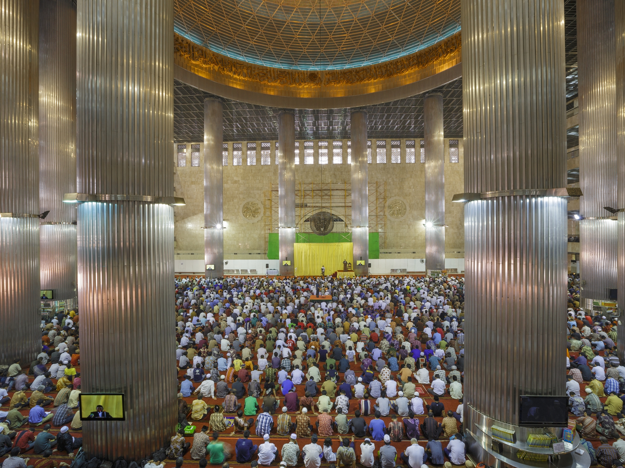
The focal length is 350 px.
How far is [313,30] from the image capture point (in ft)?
78.7

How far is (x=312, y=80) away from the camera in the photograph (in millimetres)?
26960

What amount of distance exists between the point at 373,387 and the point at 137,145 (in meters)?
7.21

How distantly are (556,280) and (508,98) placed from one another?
10.4 feet

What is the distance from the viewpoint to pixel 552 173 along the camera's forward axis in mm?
5709

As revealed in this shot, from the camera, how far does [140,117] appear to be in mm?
6285

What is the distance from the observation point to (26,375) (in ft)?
29.7

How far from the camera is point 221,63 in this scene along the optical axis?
81.4 ft

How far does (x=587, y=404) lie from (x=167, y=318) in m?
9.10

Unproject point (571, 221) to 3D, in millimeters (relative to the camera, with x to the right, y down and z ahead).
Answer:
(21877, -1038, 29001)

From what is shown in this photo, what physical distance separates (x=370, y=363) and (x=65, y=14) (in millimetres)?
19590

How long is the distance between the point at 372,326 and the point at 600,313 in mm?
10043

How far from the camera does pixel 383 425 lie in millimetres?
6647

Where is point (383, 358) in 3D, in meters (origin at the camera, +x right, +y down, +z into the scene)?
(2.24, 3.92, 10.90)

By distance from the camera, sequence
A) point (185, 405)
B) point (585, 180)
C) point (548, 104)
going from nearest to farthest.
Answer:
point (548, 104)
point (185, 405)
point (585, 180)

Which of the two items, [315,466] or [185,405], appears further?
[185,405]

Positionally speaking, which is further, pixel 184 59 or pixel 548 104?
pixel 184 59

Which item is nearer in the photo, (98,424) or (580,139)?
(98,424)

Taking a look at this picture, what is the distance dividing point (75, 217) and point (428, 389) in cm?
1725

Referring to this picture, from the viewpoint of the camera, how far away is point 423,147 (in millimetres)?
37024

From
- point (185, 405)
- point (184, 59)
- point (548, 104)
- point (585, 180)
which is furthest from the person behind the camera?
point (184, 59)

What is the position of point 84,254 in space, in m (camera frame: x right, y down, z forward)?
(-3.98, 0.35, 6.20)

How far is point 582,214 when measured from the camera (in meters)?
15.1
